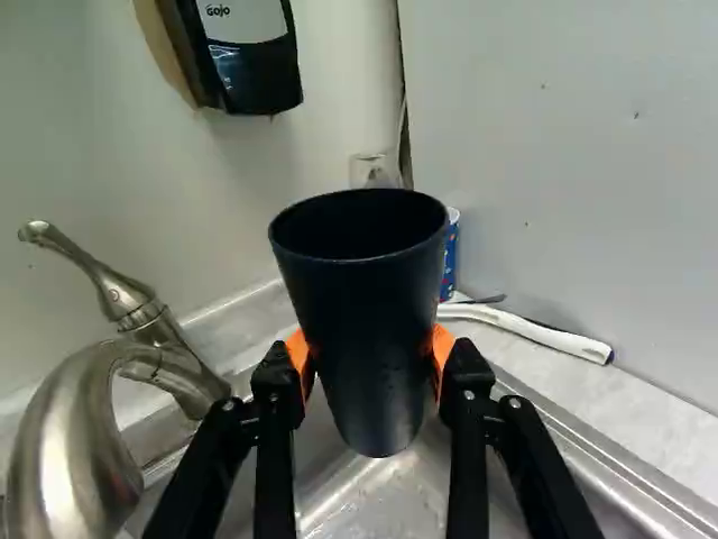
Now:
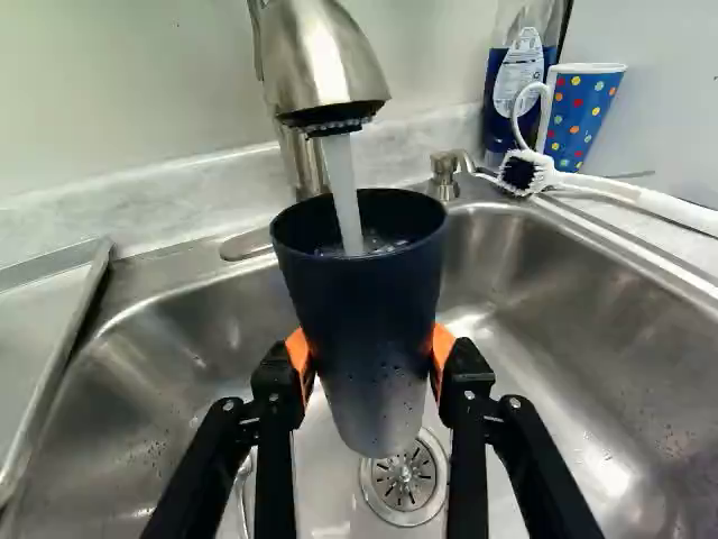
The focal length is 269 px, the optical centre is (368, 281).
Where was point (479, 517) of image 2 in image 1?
on the gripper
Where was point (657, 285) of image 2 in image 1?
hidden
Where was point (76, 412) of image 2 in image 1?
out of view
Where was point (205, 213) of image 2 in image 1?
hidden
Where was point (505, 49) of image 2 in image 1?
hidden
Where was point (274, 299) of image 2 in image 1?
hidden
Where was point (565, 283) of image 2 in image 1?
hidden
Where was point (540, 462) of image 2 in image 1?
on the gripper
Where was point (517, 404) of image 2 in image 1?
on the gripper
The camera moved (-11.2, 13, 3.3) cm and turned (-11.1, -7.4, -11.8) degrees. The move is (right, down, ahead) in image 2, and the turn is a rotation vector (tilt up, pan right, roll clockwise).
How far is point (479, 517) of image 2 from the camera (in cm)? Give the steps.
Same point in image 1: it moves with the camera, so can't triangulate
Depth ≈ 8.0 cm
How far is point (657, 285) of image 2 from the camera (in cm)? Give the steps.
Same point in image 1: hidden, so can't triangulate
Depth ≈ 25.1 cm
